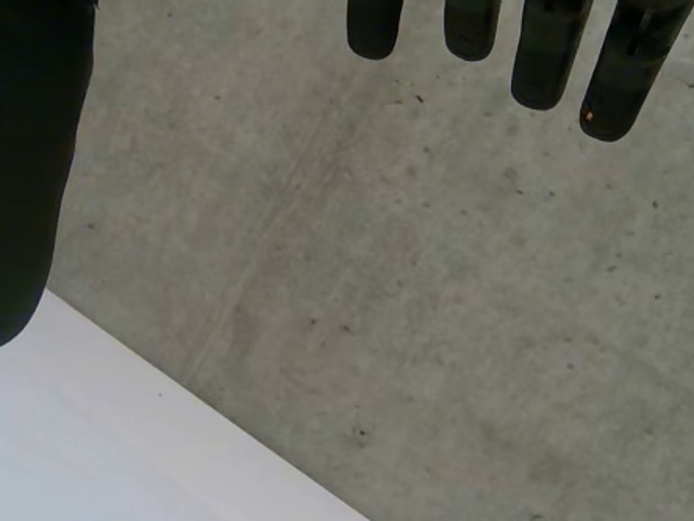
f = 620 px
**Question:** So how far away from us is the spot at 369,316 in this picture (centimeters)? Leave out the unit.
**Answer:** 68.3

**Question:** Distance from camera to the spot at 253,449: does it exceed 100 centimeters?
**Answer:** no

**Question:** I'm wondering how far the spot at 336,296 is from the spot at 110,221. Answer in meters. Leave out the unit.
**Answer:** 0.305

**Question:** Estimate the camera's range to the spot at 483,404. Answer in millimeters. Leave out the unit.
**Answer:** 651

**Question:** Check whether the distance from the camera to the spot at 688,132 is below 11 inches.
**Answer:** no

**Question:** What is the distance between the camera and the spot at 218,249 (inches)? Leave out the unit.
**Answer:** 28.7

